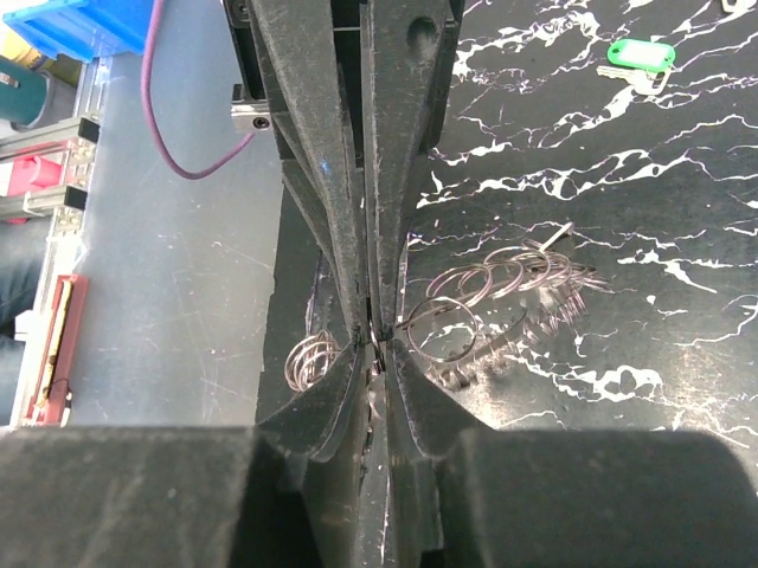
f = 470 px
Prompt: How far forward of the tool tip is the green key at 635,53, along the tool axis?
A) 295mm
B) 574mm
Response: A)

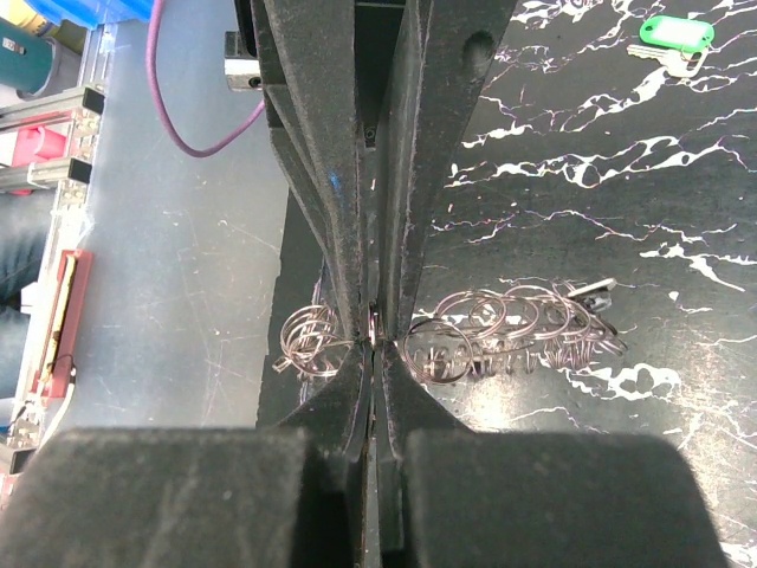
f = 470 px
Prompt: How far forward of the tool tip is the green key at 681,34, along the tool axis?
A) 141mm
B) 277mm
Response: B)

